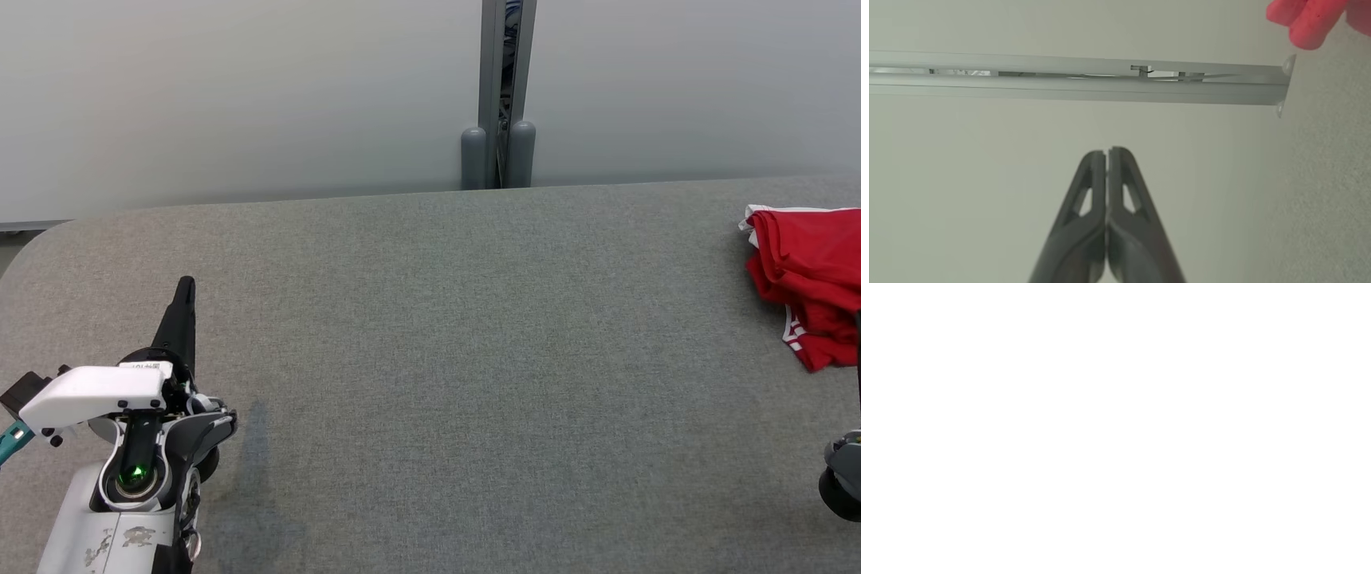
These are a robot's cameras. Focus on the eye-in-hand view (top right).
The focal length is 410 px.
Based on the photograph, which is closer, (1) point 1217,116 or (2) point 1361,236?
(2) point 1361,236

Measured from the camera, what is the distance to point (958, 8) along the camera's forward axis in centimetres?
65.4

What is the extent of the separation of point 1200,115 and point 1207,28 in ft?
0.49

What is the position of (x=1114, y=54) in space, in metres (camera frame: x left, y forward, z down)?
(0.011, 0.683, -0.146)

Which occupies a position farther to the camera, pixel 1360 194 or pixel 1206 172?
pixel 1206 172

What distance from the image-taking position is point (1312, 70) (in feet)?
1.08

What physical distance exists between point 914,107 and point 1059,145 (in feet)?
0.90

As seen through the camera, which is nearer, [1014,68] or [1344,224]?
[1344,224]

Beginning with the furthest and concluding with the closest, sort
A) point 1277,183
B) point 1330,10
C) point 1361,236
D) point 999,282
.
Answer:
point 999,282
point 1277,183
point 1361,236
point 1330,10

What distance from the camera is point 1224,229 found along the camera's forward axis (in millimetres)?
809

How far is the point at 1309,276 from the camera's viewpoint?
324 mm

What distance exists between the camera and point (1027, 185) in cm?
79.3

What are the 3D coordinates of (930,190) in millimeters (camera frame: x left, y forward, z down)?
(381, 808, 98)

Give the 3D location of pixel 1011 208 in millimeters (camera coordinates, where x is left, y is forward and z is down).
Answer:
(219, 818, 134)

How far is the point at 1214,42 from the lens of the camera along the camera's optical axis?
2.175 ft

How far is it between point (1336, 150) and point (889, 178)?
0.80 meters

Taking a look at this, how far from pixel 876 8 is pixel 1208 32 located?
54.8cm

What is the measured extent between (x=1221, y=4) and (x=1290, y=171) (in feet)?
1.17

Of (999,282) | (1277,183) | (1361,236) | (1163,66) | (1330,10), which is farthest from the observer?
(999,282)

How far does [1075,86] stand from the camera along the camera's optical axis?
707mm

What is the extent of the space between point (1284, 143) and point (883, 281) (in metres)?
0.94

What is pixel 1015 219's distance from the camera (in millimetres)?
828

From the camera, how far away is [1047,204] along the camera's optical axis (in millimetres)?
805
